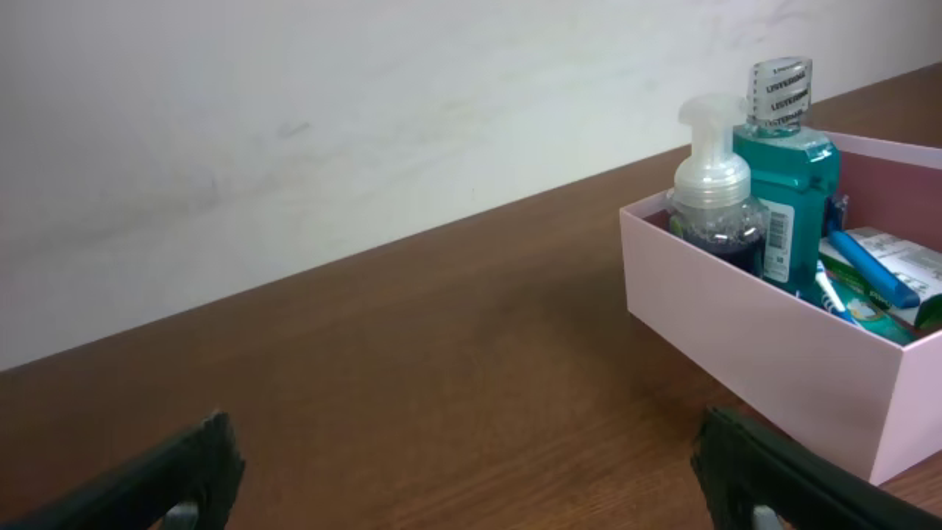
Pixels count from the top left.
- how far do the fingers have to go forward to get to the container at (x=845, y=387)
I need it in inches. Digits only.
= 4.0
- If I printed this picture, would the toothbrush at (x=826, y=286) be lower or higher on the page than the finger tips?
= higher
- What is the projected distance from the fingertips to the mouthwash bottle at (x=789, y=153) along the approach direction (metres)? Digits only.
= 0.207
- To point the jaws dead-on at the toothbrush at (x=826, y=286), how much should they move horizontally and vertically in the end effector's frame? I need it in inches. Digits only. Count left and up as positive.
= (-9.5, -3.2)
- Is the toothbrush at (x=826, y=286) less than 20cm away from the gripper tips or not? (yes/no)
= no
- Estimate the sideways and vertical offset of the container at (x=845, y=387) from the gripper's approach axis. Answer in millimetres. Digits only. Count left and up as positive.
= (-172, -74)
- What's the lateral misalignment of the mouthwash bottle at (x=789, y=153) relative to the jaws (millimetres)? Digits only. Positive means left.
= -185
